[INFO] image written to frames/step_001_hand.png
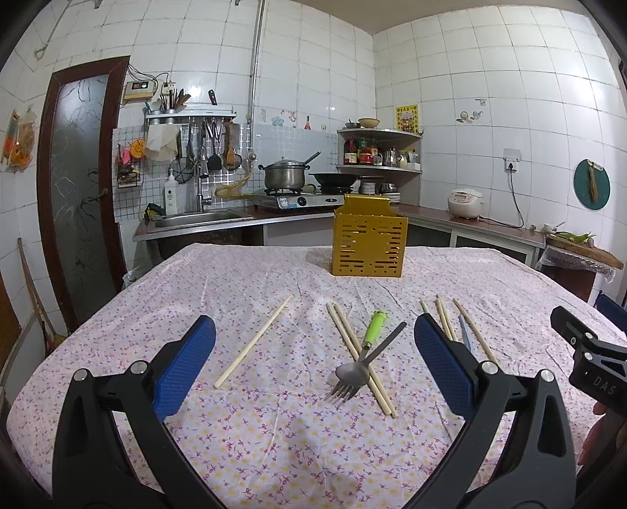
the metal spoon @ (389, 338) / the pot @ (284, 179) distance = 1214 millimetres
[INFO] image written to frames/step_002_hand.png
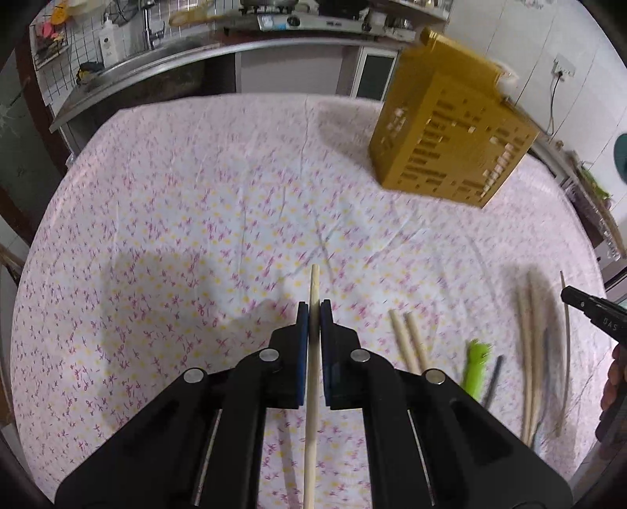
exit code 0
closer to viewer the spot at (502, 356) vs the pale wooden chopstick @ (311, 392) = the pale wooden chopstick @ (311, 392)
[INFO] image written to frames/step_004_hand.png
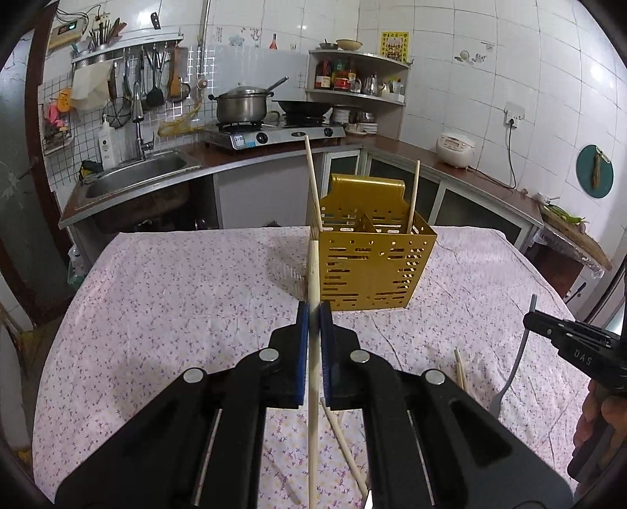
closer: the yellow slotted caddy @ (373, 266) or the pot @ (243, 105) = the yellow slotted caddy
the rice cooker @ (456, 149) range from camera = 1119 millimetres
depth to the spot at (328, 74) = 1433 millimetres
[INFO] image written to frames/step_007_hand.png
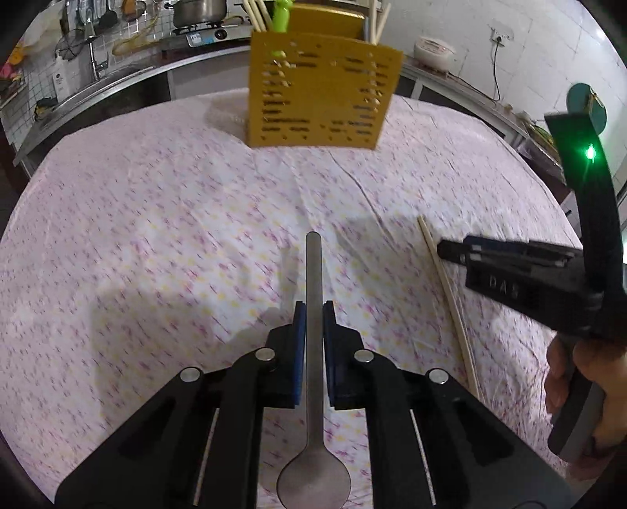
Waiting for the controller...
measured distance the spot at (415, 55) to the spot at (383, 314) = 1473 millimetres
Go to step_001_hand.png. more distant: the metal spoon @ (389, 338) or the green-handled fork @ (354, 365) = the metal spoon
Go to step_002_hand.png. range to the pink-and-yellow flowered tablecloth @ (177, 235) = 171 millimetres
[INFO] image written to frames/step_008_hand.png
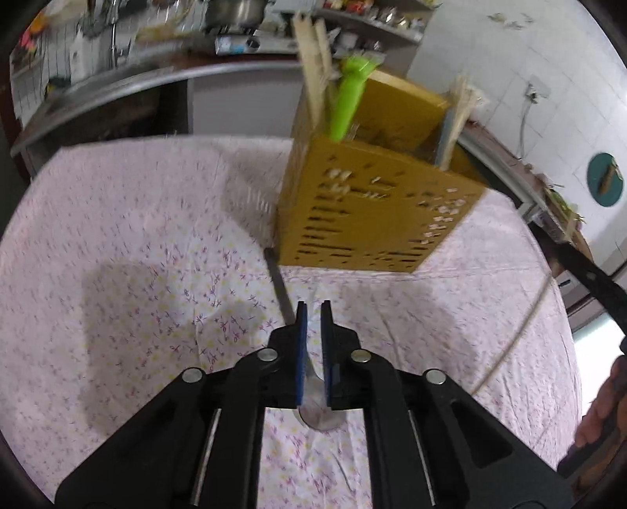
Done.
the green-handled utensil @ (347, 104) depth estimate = 150 millimetres
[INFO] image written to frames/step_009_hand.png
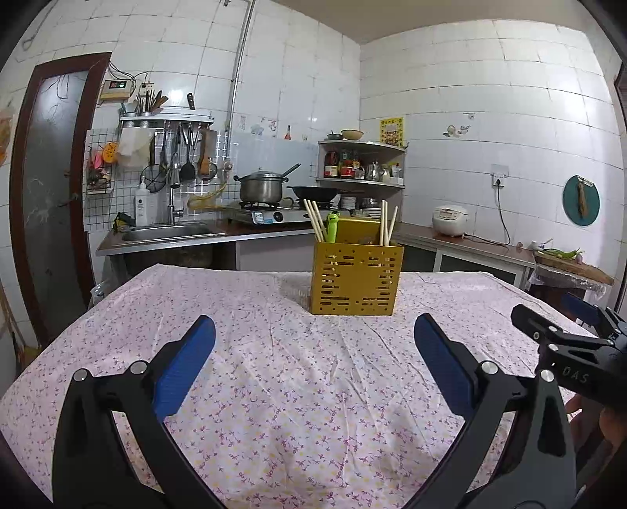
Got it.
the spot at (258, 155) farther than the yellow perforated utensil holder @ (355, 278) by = 1196 millimetres
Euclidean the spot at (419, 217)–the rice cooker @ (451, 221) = 547 millimetres
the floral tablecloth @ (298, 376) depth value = 259 millimetres
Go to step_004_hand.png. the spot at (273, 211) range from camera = 1221 millimetres
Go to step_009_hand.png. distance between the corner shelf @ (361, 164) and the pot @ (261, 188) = 1092 millimetres
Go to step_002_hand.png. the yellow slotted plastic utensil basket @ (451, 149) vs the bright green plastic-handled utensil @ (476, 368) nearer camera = the bright green plastic-handled utensil
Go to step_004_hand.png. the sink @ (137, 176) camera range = 727 millimetres
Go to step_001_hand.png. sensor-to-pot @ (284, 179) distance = 1354 millimetres
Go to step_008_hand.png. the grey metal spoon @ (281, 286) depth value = 205 millimetres
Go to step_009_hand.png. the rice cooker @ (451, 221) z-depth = 1351 millimetres
